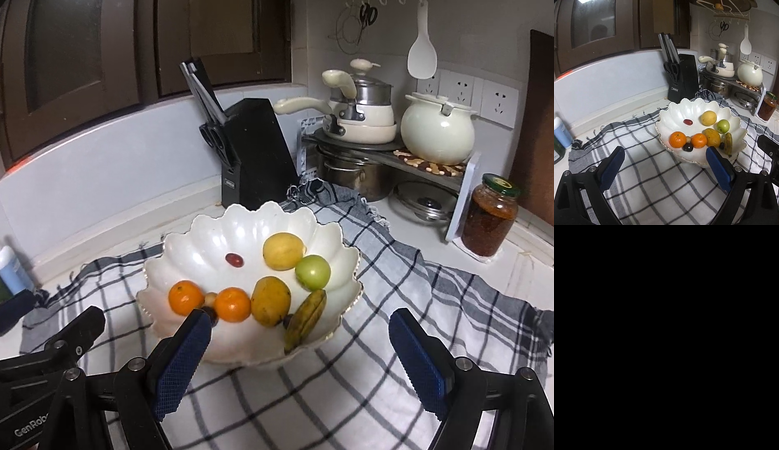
The nearer to the camera, of the spot at (x=337, y=235) and the checked cloth at (x=295, y=418), is the checked cloth at (x=295, y=418).
Of the white scalloped bowl at (x=230, y=225) and the spot at (x=301, y=339), the one in front from the camera's view is the spot at (x=301, y=339).
Along the viewing axis, the spot at (x=486, y=146) lies beyond the spot at (x=386, y=330) by 12.2cm.
The spot at (x=239, y=434) sits 19.0cm from the camera.
The estimated distance from the checked cloth at (x=295, y=418) to the spot at (x=301, y=339) is 8.8cm.
Checking the spot at (x=414, y=213) against the spot at (x=392, y=293), the one with less depth is the spot at (x=392, y=293).
The direct distance between the spot at (x=486, y=146) and the white scalloped bowl at (x=230, y=225) works out to 57.2cm.
